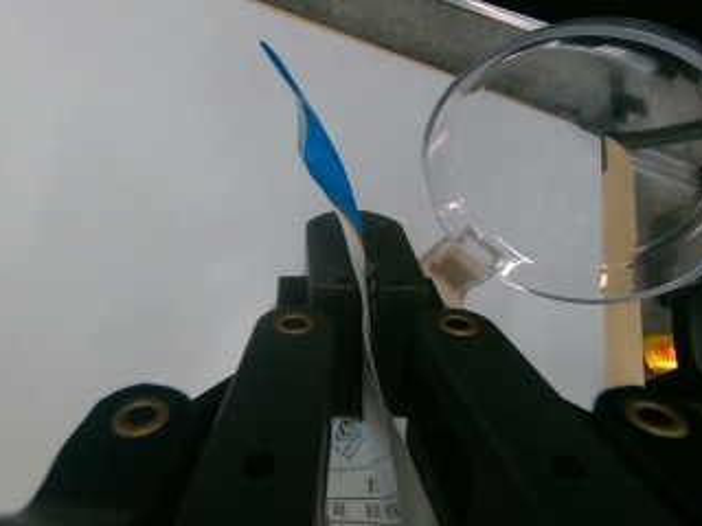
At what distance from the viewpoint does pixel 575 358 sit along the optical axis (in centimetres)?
29.0

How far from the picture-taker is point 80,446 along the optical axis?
5.4 centimetres

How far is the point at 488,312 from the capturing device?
0.284 metres

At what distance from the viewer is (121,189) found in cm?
24.7

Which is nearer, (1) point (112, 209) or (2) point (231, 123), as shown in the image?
(1) point (112, 209)

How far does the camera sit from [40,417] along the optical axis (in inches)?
7.79

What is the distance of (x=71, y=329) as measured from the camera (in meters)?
0.214

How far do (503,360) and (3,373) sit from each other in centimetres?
22.1

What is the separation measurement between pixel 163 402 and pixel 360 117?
275 mm

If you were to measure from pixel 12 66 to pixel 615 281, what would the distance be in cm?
31.3

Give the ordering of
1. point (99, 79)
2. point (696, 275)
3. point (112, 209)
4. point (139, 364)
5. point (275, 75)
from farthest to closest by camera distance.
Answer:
point (275, 75)
point (99, 79)
point (112, 209)
point (139, 364)
point (696, 275)

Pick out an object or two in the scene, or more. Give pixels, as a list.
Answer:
- clear round cup (602, 165)

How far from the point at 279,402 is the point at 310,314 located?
0.076 feet

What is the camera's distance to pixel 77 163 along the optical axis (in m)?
0.245

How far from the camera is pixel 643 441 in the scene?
61 millimetres

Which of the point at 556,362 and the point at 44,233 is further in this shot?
the point at 556,362

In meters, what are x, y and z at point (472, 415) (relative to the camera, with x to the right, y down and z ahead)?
(0.015, 0.020, 0.062)

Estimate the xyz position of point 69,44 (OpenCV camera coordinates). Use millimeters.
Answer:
(-168, -130, 270)
